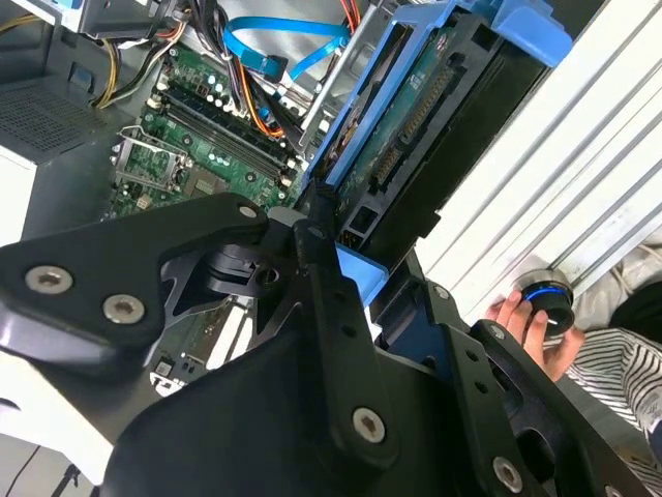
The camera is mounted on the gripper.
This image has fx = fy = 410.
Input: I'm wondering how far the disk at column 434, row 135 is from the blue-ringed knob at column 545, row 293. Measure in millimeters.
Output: about 426 mm
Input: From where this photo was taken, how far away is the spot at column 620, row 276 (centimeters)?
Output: about 70.4 cm
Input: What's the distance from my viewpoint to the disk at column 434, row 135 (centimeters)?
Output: about 11.3 cm
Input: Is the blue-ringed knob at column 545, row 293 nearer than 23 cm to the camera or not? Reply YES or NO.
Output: NO
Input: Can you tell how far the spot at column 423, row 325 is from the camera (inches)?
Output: about 4.4 in
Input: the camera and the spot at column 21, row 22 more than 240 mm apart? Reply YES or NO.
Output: YES
